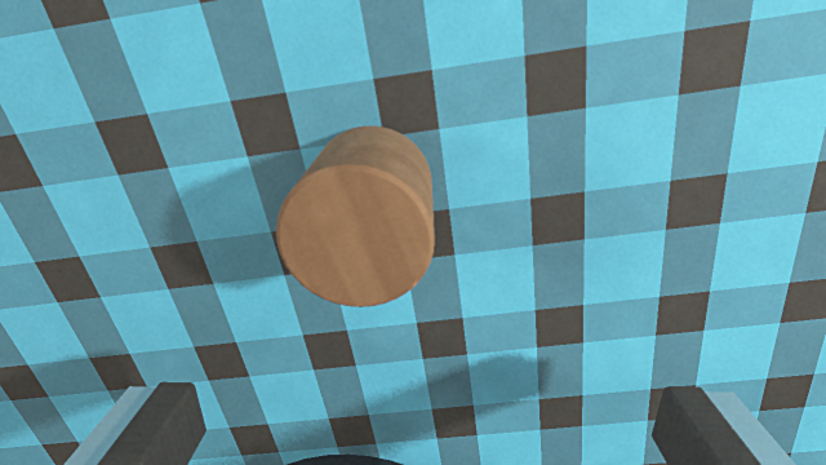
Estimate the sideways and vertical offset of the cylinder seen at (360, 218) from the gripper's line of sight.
left by 1.1 cm, then up by 4.4 cm
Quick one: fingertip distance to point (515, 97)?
about 6.7 cm
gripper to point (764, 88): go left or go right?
right
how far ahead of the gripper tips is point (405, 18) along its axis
about 2.4 cm
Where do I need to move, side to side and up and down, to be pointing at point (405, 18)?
left by 0.5 cm, then up by 7.4 cm
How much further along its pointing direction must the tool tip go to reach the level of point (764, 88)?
about 2.4 cm
